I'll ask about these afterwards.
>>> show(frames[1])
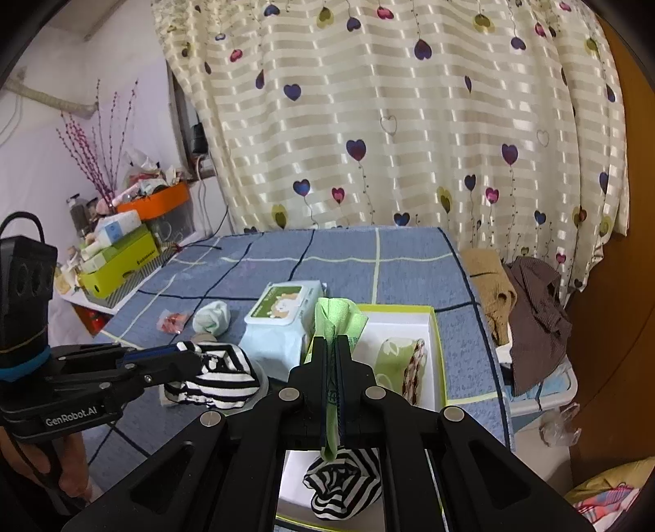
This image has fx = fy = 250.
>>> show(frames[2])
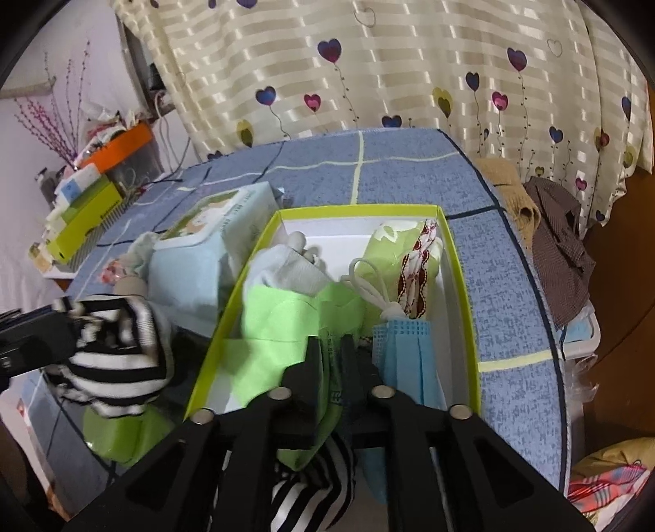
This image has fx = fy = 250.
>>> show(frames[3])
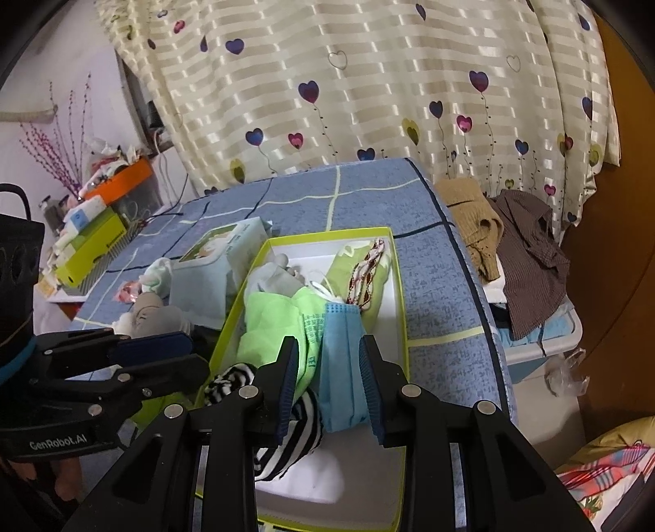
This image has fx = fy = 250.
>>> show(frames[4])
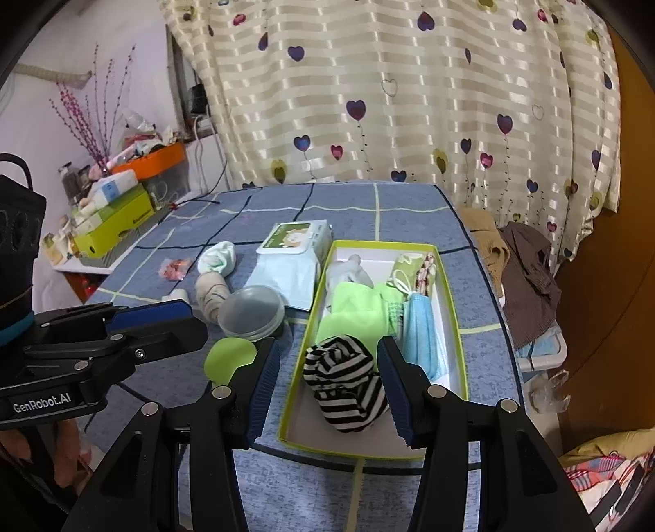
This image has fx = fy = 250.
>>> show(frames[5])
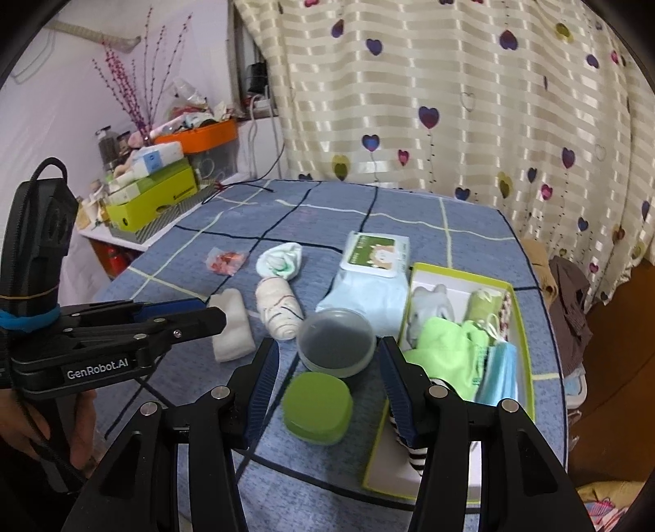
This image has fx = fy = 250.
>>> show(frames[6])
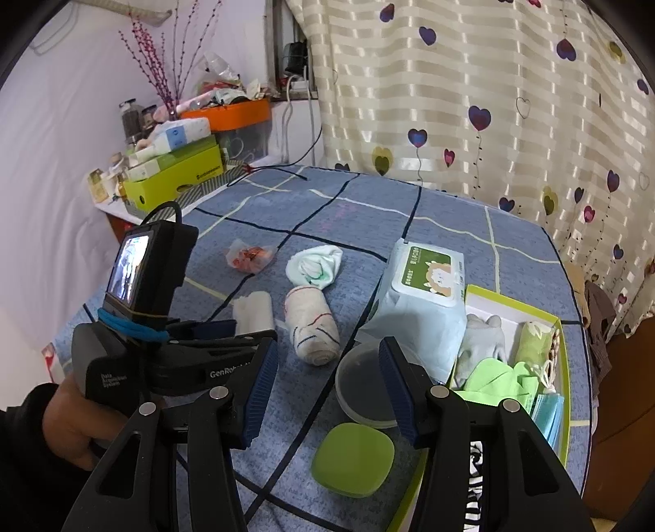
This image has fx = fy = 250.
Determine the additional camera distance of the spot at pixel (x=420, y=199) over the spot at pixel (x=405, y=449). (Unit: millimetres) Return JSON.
{"estimate_mm": 327}
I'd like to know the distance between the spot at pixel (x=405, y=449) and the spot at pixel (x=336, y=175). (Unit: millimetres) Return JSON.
{"estimate_mm": 590}
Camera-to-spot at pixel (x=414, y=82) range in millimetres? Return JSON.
{"estimate_mm": 417}
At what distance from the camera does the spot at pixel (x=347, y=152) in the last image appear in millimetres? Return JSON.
{"estimate_mm": 611}
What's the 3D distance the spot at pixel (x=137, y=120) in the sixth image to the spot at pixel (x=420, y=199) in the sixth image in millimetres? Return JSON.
{"estimate_mm": 1174}
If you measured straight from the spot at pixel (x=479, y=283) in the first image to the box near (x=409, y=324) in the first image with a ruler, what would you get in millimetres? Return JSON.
{"estimate_mm": 289}
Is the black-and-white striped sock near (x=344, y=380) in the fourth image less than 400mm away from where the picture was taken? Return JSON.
{"estimate": true}
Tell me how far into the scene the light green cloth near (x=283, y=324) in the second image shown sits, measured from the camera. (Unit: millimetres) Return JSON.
{"estimate_mm": 140}
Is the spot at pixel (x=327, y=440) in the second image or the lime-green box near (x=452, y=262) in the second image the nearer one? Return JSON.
{"estimate": "spot at pixel (x=327, y=440) in the second image"}
